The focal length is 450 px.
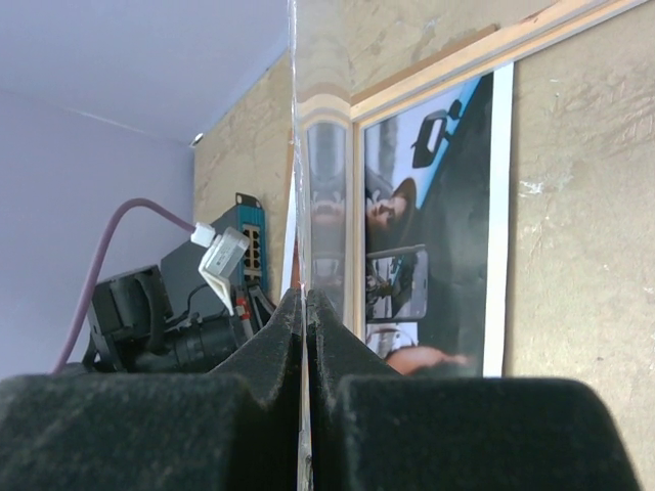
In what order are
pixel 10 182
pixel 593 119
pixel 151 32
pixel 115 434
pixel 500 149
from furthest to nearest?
pixel 10 182 → pixel 151 32 → pixel 500 149 → pixel 593 119 → pixel 115 434

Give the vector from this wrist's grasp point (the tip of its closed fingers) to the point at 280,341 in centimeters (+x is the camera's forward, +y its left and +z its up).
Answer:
(-5.3, 0.3, -0.3)

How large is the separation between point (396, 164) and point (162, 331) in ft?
0.90

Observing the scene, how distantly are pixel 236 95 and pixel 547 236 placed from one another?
0.62 meters

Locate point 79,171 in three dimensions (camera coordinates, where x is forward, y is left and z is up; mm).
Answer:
(772, 442, 132)

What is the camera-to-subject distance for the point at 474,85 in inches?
15.42

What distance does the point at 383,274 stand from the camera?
440mm

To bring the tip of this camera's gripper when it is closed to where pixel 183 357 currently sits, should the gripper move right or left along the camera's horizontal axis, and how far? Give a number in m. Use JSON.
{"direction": "left", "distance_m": 0.119}

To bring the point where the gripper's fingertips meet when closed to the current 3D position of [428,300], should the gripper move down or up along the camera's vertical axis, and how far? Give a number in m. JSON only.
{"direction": "down", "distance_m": 0.031}

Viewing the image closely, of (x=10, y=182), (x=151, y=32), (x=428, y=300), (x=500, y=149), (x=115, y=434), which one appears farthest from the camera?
(x=10, y=182)

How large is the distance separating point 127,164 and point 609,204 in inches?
31.18

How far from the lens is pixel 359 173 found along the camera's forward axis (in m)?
0.49

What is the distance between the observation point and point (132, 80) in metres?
0.73

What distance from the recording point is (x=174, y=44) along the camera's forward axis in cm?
66.3

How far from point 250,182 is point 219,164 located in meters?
0.13

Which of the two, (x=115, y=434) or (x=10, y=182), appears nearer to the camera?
(x=115, y=434)

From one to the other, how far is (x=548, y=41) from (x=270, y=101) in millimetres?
414

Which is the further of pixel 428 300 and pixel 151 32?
pixel 151 32

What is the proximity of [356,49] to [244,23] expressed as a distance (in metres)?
0.21

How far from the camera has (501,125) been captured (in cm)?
36.6

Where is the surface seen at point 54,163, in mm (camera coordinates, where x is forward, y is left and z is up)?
(747, 472, 142)

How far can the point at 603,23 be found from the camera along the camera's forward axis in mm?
323

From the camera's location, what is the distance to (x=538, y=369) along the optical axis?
12.56 inches

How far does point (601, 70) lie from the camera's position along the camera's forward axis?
0.32m

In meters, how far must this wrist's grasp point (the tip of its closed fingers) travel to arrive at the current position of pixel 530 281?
0.24

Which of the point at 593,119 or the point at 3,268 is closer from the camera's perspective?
the point at 593,119

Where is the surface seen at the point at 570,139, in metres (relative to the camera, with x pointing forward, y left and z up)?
(0.328, -0.176, 0.077)
